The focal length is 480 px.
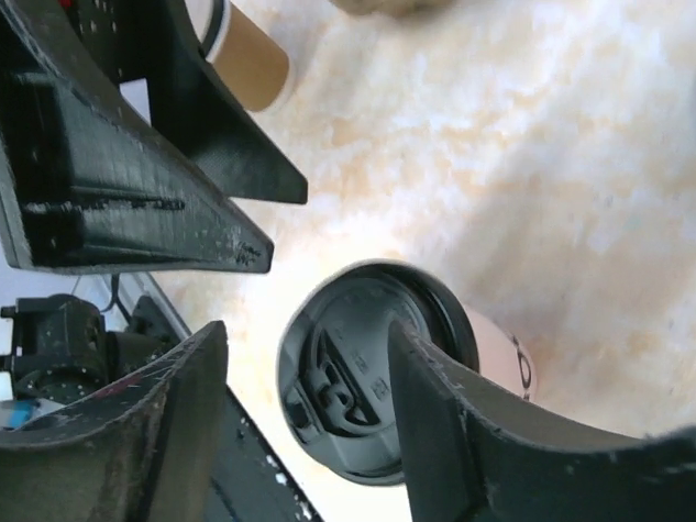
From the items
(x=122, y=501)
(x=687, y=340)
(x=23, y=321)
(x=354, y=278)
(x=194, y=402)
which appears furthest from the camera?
(x=23, y=321)

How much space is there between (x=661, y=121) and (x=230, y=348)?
35.8 centimetres

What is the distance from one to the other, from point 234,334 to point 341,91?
23.5 centimetres

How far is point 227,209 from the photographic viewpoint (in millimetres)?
151

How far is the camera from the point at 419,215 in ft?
1.077

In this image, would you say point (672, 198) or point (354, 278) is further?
point (672, 198)

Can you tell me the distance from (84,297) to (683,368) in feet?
2.261

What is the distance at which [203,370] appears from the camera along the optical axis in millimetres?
112

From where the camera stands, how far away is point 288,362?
0.204 meters

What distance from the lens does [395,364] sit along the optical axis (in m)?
0.140

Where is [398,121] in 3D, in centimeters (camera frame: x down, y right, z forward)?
(-10.4, 3.7, 36.0)

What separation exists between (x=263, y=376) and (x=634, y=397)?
266mm

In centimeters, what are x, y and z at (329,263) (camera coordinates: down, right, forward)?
(0.2, -1.5, 37.3)

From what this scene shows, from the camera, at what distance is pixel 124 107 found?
142 millimetres

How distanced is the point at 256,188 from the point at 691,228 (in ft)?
0.667

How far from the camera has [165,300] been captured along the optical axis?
522mm

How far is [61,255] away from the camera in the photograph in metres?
0.154

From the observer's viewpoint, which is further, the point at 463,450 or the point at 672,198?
the point at 672,198

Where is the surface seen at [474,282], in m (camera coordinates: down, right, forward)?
(0.013, 0.076, 0.292)

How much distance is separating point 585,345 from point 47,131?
0.822ft

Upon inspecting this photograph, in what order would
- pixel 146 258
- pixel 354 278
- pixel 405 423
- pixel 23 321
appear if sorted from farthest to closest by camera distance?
pixel 23 321
pixel 354 278
pixel 146 258
pixel 405 423

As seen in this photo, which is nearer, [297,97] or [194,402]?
[194,402]

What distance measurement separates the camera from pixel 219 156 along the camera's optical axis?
216 mm
